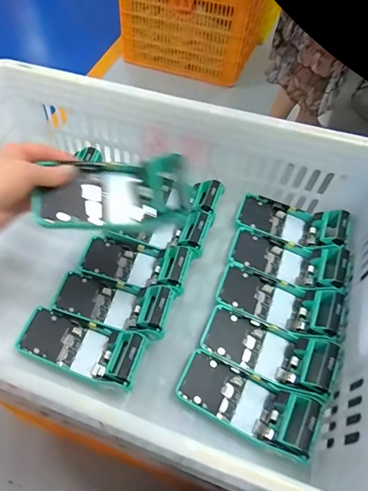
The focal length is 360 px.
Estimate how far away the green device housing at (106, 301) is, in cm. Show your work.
Opposite edges: (60, 287), (168, 314)
Physical size ≈ 15.9 cm
Size in pixels = √((168 − 60)² + (314 − 287)²) = 111 px
Distance = focal length × physical size ÷ size in pixels = 360 × 15.9 ÷ 111 = 51.6 cm
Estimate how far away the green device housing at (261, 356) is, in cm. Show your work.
Opposite edges: (204, 333), (335, 370)
Physical size ≈ 18.0 cm
Size in pixels = √((335 − 204)² + (370 − 333)²) = 136 px
Distance = focal length × physical size ÷ size in pixels = 360 × 18.0 ÷ 136 = 47.6 cm
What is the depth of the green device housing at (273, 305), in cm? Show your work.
Opposite edges: (218, 290), (343, 318)
Physical size ≈ 18.1 cm
Size in pixels = √((343 − 218)² + (318 − 290)²) = 128 px
Distance = focal length × physical size ÷ size in pixels = 360 × 18.1 ÷ 128 = 50.9 cm
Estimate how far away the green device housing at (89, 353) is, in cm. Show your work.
Opposite edges: (23, 331), (138, 365)
Physical size ≈ 16.2 cm
Size in pixels = √((138 − 23)² + (365 − 331)²) = 120 px
Distance = focal length × physical size ÷ size in pixels = 360 × 16.2 ÷ 120 = 48.6 cm
